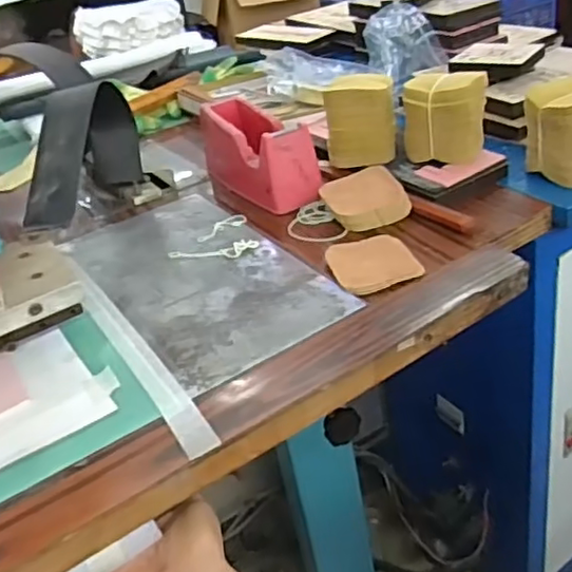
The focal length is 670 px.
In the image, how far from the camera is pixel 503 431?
921mm

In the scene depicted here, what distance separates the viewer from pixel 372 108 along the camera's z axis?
2.511 ft

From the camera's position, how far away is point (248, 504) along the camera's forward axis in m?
1.106

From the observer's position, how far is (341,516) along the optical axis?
3.345 feet

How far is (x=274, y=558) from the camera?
1278 mm

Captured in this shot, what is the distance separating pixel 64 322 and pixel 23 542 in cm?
23.2

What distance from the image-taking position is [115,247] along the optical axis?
2.471 ft

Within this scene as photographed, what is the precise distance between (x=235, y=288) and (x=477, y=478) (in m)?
0.577

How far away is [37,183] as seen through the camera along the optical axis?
2.310 feet

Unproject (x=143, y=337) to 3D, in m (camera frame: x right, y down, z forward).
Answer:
(-0.125, 0.044, 0.604)

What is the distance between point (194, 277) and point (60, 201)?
0.506ft

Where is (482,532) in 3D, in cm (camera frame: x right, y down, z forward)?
(30.3, 37.5, 105.0)

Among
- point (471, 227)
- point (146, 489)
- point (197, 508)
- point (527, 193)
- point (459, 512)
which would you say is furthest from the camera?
point (459, 512)

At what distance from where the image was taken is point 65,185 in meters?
0.684

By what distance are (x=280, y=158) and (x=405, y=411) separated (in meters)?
0.560

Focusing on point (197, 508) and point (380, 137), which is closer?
point (197, 508)

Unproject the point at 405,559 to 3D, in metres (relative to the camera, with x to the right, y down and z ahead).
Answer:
(0.221, 0.497, 1.267)

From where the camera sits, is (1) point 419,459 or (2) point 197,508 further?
(1) point 419,459

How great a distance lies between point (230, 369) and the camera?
1.813 feet

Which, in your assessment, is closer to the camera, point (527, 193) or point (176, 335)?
point (176, 335)

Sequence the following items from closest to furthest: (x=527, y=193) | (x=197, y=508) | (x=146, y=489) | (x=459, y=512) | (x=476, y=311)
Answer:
1. (x=146, y=489)
2. (x=197, y=508)
3. (x=476, y=311)
4. (x=527, y=193)
5. (x=459, y=512)

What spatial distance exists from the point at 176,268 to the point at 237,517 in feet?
1.825

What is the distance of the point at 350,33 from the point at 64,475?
1.072 meters
